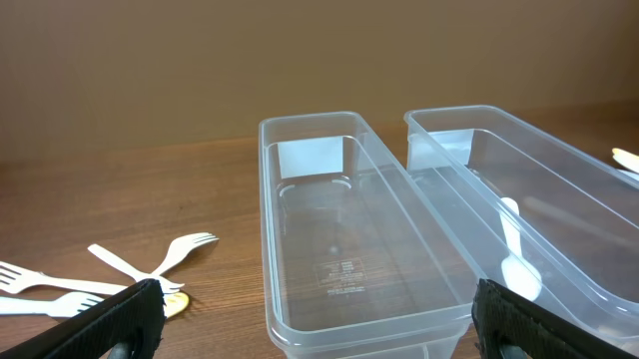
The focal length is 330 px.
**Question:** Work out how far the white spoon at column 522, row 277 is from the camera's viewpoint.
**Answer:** 10.6 inches

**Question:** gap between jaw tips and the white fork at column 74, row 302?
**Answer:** 12.0 inches

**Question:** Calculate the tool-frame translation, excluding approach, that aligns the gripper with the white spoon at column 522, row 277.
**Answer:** right: 6.7 inches, down: 4.7 inches

